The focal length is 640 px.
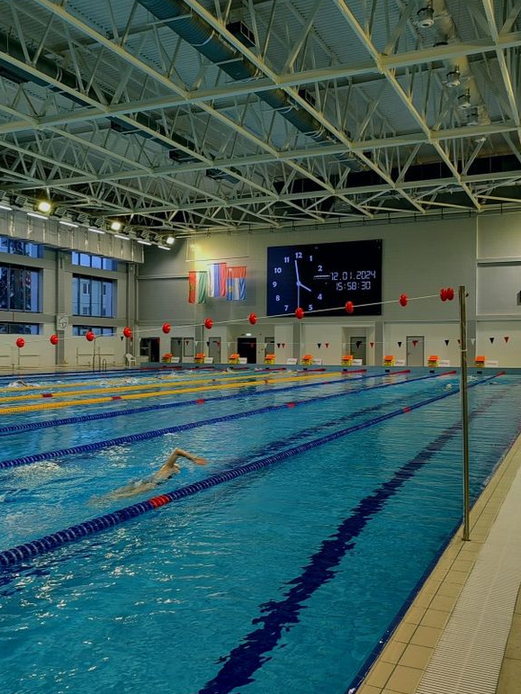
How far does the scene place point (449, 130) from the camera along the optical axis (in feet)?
49.9

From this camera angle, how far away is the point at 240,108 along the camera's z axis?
15.9 metres

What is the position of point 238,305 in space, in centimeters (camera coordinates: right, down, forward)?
(-101, -192, 2967)

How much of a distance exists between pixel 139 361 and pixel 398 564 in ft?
93.5

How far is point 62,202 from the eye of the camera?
76.6 feet

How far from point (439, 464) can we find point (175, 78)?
8.78 metres

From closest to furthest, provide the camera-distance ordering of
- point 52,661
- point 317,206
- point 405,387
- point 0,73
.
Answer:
point 52,661, point 0,73, point 405,387, point 317,206

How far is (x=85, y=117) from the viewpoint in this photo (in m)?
13.1

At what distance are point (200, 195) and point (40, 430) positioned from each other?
1750cm

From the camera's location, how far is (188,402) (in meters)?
13.5

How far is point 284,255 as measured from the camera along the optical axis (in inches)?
1108

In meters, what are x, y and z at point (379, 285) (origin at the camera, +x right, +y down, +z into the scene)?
(4.92, -2.54, 26.82)

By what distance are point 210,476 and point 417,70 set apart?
1097cm

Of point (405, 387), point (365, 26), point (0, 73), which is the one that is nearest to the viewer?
point (365, 26)

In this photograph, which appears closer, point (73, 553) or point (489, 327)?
point (73, 553)

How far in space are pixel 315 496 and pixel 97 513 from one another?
1947 millimetres

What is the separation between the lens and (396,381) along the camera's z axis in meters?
20.2

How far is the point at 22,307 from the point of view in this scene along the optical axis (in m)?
25.8

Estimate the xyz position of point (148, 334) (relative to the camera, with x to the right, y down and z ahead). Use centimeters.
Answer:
(-561, -63, 3192)

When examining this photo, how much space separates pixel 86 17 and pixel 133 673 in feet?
39.6

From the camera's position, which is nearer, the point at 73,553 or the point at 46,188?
the point at 73,553

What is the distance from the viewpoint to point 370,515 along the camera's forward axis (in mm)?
5211

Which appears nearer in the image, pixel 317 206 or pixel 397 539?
pixel 397 539
